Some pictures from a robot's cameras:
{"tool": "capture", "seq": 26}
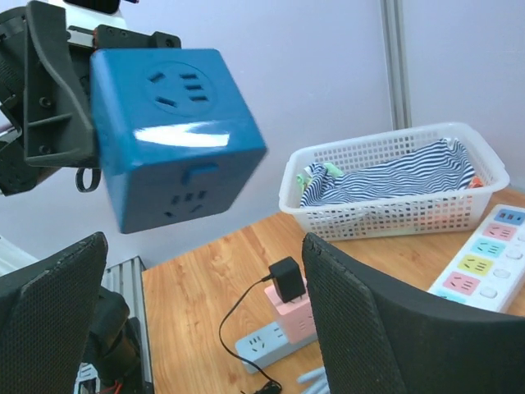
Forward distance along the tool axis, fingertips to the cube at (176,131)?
about 0.9 inches
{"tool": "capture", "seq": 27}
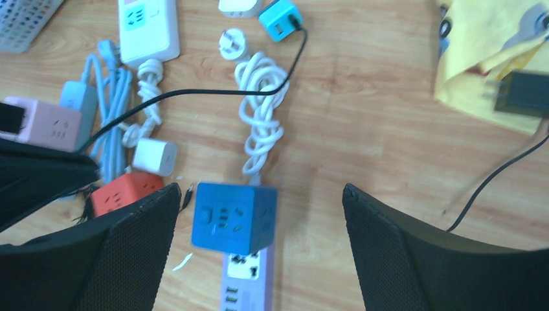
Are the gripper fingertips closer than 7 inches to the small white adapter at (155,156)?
nope
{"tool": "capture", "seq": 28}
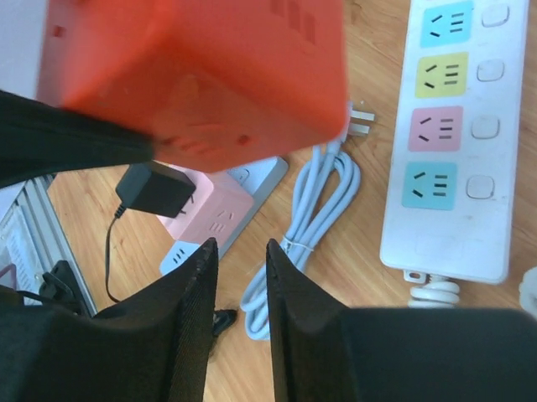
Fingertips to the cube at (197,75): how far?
about 3.7 inches
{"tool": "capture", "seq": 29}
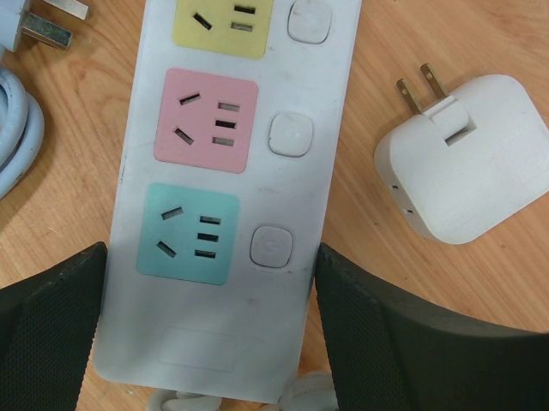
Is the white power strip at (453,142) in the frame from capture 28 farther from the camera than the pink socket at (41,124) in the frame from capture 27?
nope
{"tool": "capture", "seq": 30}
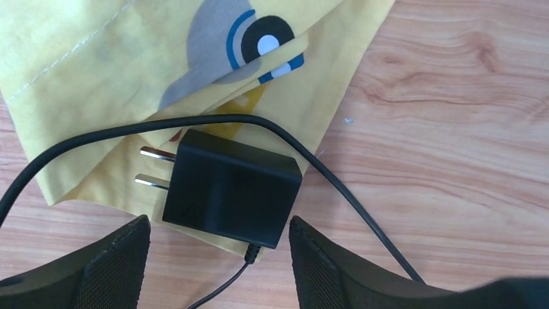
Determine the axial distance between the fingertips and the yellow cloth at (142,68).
about 0.4 inches
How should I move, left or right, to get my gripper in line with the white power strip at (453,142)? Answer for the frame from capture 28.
right
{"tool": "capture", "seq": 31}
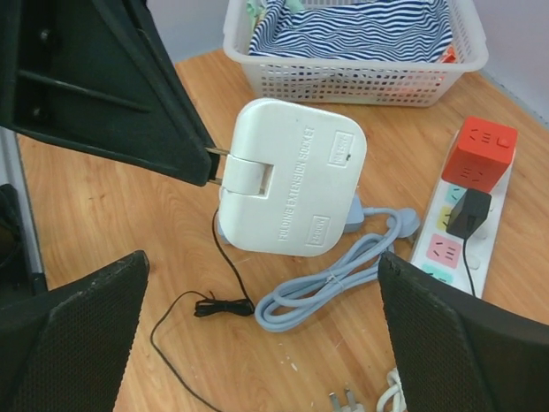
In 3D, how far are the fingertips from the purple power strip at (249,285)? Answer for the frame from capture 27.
about 7.3 inches
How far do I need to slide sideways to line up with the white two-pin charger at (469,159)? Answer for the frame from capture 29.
right: 4.2 inches
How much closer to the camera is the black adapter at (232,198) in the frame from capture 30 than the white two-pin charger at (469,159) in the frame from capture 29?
0.9 inches
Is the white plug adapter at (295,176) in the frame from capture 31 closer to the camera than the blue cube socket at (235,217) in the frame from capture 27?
yep
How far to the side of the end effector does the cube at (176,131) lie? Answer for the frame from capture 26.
left: 0.4 inches
